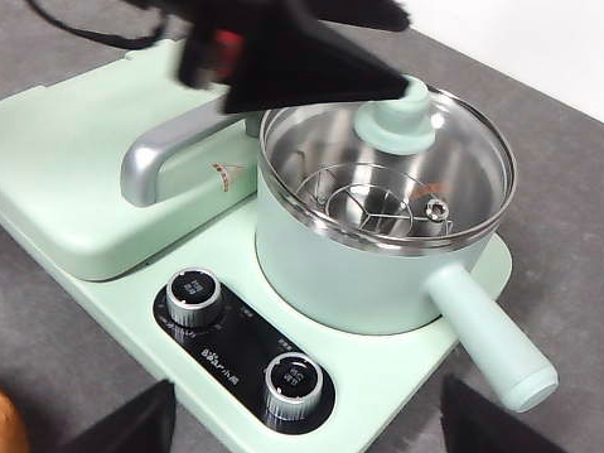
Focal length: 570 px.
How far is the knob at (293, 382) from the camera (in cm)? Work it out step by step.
Actual size ≈ 3.7 cm
Edge pixels: (293, 352), (293, 419)
Size in the image = 419 - 352 = 67 px
Distance from the camera = focal length × actual size / size in the image = 570 × 3.7 / 67 = 31.5 cm
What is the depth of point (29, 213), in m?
0.361
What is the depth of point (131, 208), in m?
0.366
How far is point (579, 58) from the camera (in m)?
0.649
